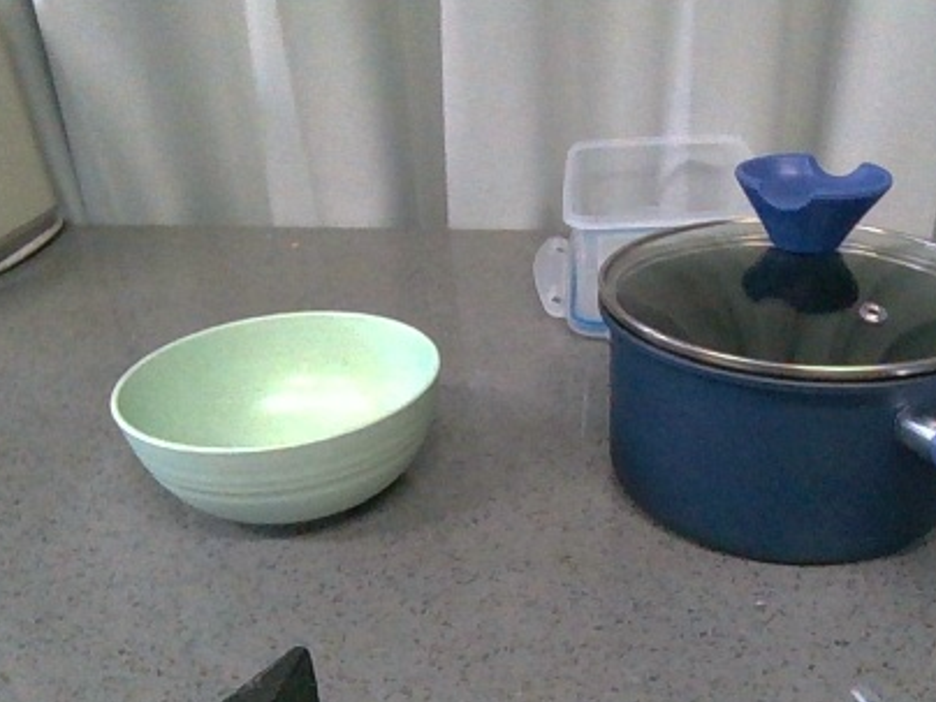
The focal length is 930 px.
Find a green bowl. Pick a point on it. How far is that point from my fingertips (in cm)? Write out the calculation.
Where the fingertips would meet: pixel (673, 675), depth ≈ 10.0 cm
Green bowl: pixel (279, 420), depth ≈ 43.9 cm
Ahead = object depth − fingertip depth = 43.9 − 10.0 = 33.9 cm
Right of the fingertips ≈ -16.1 cm
Down from the fingertips ≈ -4.5 cm
Total distance = √(ahead² + right² + down²) = √(33.9² + (-16.1)² + (-4.5)²) = 37.8 cm
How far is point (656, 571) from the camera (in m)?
0.36
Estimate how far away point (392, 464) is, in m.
0.38
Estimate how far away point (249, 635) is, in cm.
33.1
